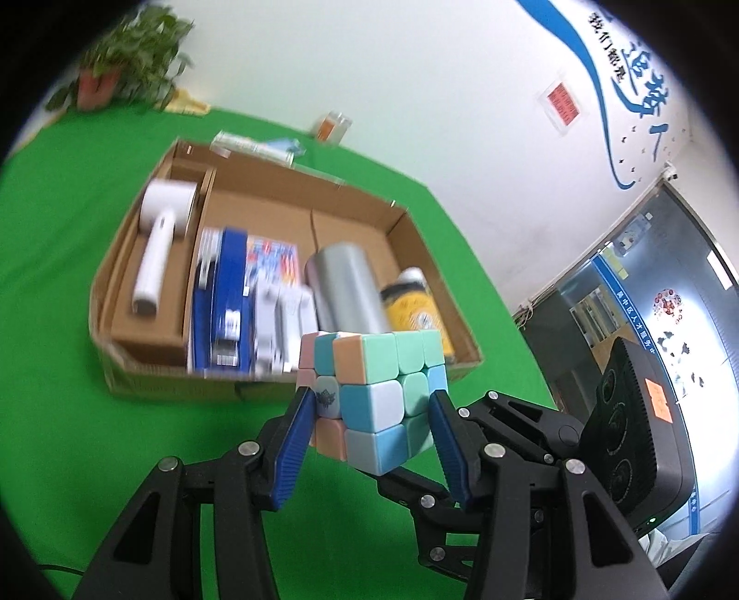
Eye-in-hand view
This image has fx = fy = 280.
Prompt: Which object has the greater depth, the cardboard box located at (137, 382) or the printed card pack located at (271, 258)?
Response: printed card pack

Prompt: Need to know the nearer one: the blue flat pack located at (227, 295) or the matte grey cylinder located at (346, 286).
Response: blue flat pack

Prompt: Which is nearer in depth, the yellow-labelled jar located at (415, 309) or the puzzle cube located at (376, 392)?
Response: puzzle cube

Prompt: Say the depth of the point at (601, 368). Answer in cm. No need to be exact. Just the number.
Response: 177

Prompt: Work out how far the white handheld appliance located at (157, 240) is from the camera's viewpoint. Answer in cm. No need to be exact. Just the number.
Response: 21

